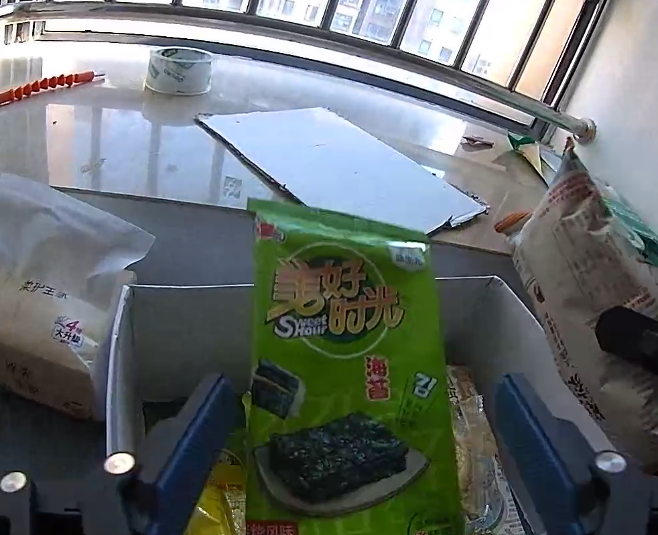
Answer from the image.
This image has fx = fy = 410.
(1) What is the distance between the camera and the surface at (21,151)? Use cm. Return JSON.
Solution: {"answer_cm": 29}
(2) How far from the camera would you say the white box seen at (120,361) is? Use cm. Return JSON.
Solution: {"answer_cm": 19}
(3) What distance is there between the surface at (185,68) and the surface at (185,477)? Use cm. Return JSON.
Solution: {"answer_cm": 51}
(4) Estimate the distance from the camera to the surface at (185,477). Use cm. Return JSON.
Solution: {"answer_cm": 8}
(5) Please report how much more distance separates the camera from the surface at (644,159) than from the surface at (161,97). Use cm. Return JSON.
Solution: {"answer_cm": 15}
